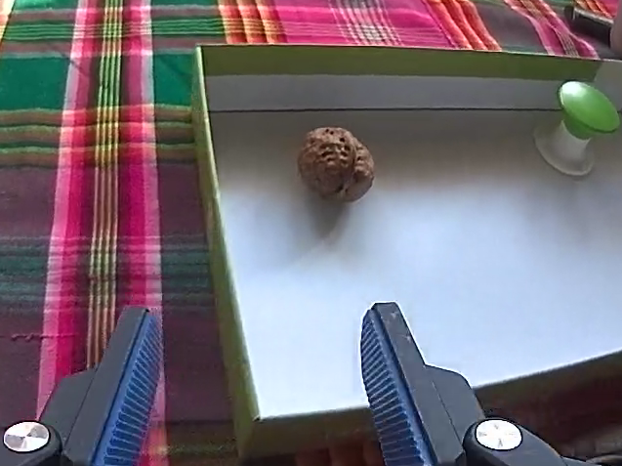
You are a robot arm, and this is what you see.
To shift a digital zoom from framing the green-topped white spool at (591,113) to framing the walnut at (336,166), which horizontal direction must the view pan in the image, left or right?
left
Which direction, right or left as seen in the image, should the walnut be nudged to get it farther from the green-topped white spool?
left
